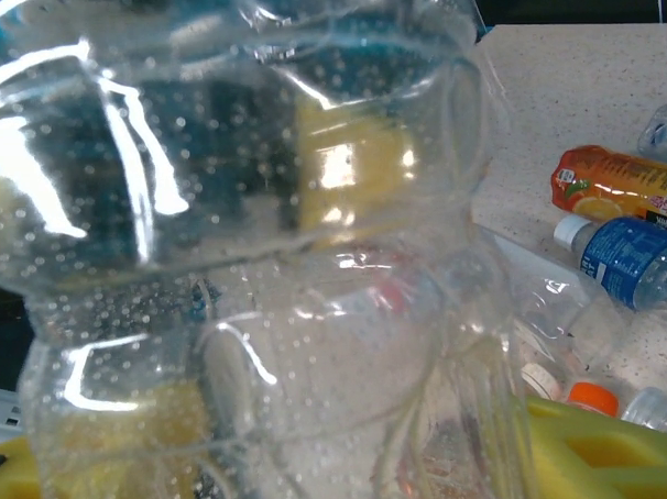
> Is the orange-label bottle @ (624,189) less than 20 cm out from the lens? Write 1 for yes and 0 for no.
0
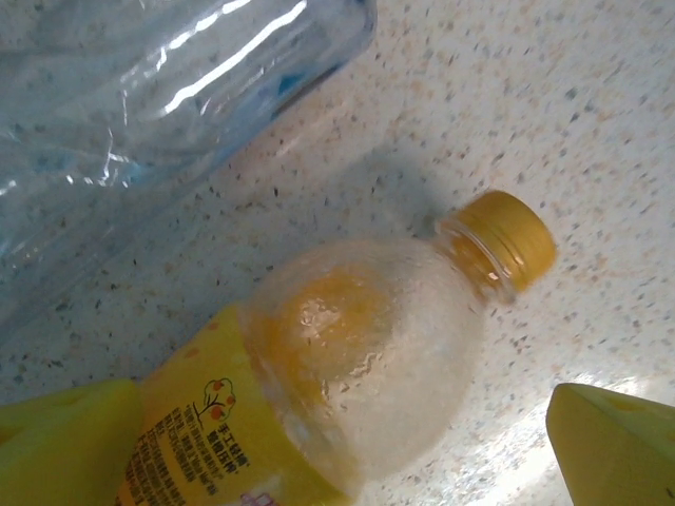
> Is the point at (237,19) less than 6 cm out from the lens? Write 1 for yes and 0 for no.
0
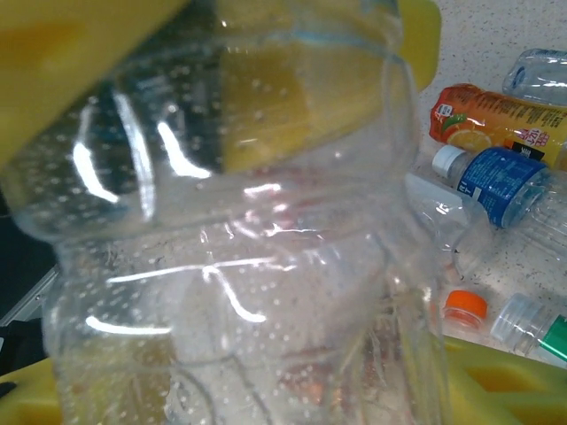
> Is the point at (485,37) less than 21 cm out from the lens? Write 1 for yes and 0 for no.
0
